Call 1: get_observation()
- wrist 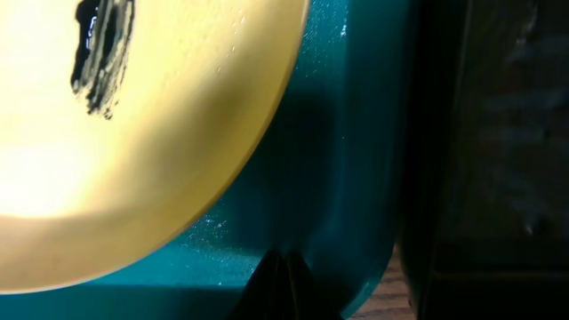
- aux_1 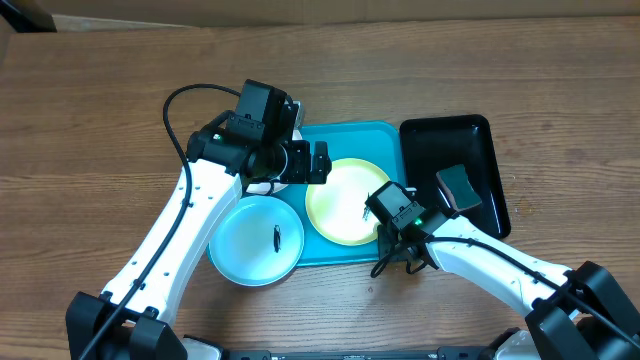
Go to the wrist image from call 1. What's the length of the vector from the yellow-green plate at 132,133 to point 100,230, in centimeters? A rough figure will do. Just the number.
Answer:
3
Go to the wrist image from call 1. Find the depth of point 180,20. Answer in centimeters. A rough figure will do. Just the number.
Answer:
8
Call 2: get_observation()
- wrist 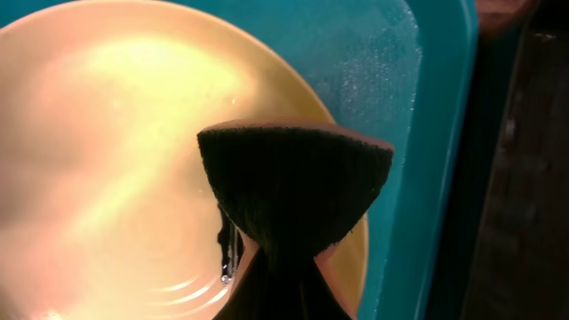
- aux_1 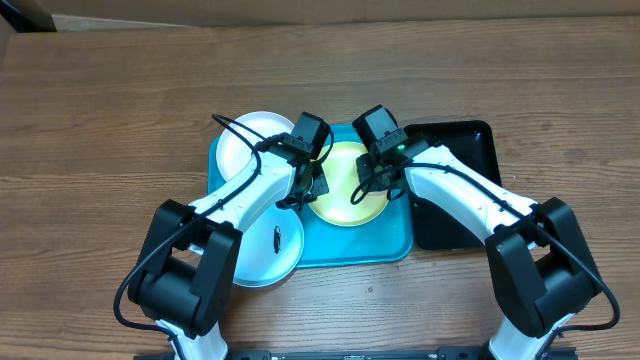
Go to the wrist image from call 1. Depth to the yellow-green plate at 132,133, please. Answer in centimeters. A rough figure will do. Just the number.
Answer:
9
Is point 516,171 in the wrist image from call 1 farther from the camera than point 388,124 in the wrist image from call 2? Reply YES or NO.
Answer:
NO
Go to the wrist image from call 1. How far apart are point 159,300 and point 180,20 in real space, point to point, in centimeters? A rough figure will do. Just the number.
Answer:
9
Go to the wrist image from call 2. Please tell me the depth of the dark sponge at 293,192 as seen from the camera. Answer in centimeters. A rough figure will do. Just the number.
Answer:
8
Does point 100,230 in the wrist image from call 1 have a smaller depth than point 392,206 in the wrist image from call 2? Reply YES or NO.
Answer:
YES
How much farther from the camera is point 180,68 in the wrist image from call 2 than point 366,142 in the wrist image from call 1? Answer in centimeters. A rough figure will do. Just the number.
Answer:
4
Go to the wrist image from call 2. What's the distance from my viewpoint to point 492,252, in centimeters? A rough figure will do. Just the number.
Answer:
13
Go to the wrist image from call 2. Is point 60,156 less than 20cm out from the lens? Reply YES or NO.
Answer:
YES
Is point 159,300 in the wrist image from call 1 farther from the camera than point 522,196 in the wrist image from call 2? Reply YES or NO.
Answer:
NO
